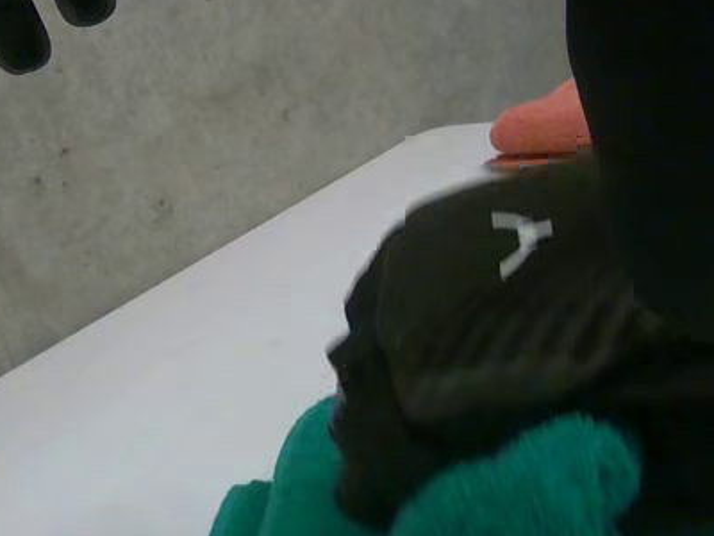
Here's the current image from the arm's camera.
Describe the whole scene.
A white surface stretches across the view in front of a speckled grey wall. Dark, blurry fabric with a pale Y-shaped mark fills much of the right side, with fuzzy teal material below it. Something soft and orange sits near the far edge of the surface, and black shapes show at the upper left and along the right.
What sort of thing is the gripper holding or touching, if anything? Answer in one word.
Fabric
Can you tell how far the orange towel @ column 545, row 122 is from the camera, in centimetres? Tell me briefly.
The orange towel @ column 545, row 122 sits about 66.8 centimetres away.
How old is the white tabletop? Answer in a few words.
Can't tell from the photo.
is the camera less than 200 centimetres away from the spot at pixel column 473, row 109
Yep.
